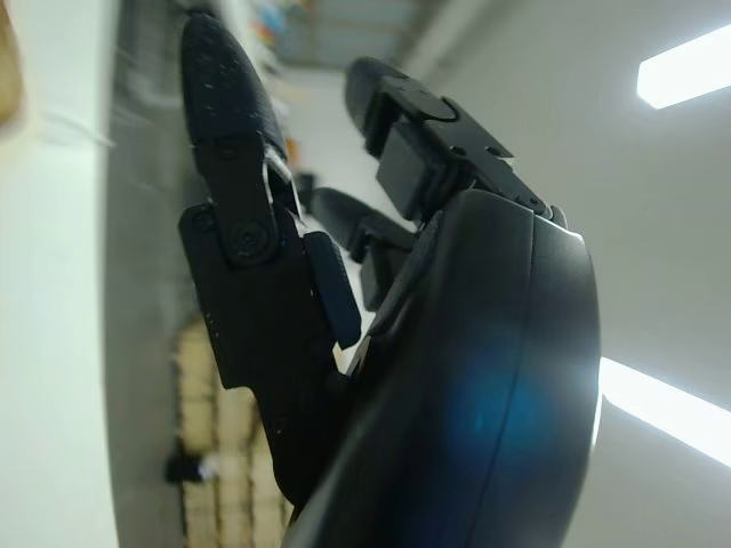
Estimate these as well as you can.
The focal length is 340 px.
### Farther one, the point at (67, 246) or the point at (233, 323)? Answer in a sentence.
The point at (67, 246) is more distant.

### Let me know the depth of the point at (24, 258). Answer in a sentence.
It's 14.1in away.

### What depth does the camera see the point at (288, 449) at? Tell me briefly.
2.7in from the camera.

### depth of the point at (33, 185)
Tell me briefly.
14.4in or so.

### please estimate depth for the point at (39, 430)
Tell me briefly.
Approximately 15.0in.

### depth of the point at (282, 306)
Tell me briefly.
Close to 2.9in.

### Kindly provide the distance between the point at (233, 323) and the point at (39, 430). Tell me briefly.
Straight line: 19.2in.

